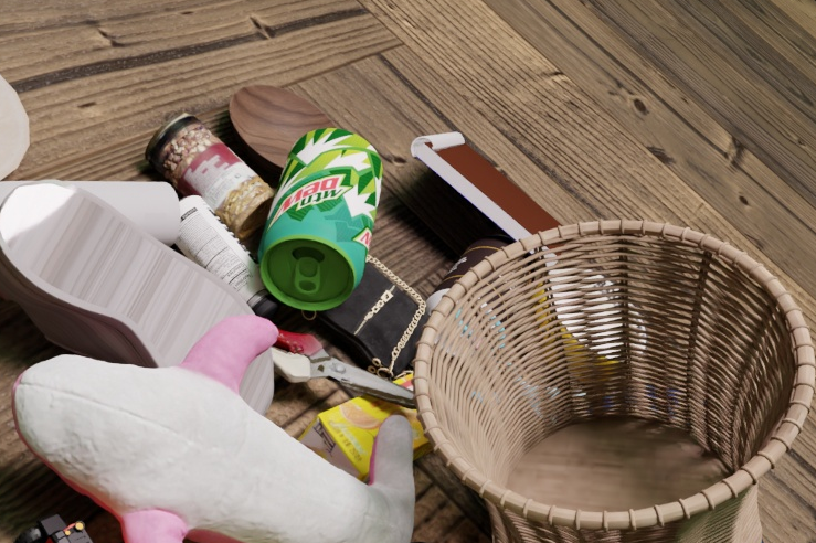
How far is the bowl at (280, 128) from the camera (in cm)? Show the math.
Endpoints: (231, 96), (287, 162)
True size ~ 8.1 cm
Size in the image = sqrt((287 - 231)**2 + (162 - 96)**2) = 87 px
Focal length ~ 1010 px
Depth = focal length * true size / size in the image = 1010 * 8.1 / 87 = 94.0 cm
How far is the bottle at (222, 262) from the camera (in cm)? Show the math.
Endpoints: (179, 201), (276, 313)
True size ~ 11.8 cm
Size in the image = sqrt((276 - 179)**2 + (313 - 201)**2) = 148 px
Depth = focal length * true size / size in the image = 1010 * 11.8 / 148 = 80.5 cm
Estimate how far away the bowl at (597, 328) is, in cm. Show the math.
Endpoints: (549, 260), (625, 376)
True size ~ 13.1 cm
Size in the image = sqrt((625 - 549)**2 + (376 - 260)**2) = 139 px
Depth = focal length * true size / size in the image = 1010 * 13.1 / 139 = 95.2 cm
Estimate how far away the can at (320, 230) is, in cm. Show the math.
Endpoints: (347, 130), (296, 308)
True size ~ 14.9 cm
Size in the image = sqrt((347 - 296)**2 + (308 - 130)**2) = 185 px
Depth = focal length * true size / size in the image = 1010 * 14.9 / 185 = 81.3 cm
